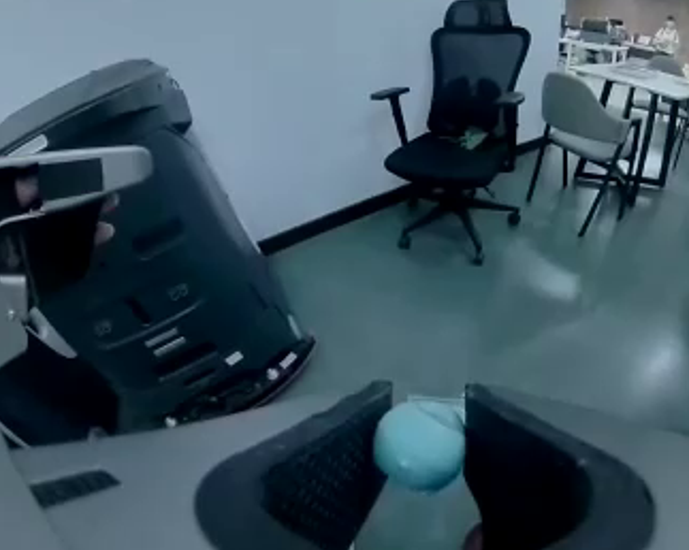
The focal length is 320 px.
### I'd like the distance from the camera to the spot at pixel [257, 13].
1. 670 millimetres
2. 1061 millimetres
2

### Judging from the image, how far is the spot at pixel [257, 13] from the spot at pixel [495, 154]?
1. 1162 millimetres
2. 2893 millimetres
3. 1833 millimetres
1

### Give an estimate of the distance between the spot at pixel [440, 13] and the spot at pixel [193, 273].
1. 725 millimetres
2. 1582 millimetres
2

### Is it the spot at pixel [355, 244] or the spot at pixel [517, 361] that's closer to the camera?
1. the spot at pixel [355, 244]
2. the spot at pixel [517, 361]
2

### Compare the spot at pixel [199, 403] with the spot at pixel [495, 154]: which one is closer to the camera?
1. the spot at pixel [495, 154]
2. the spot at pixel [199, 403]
2

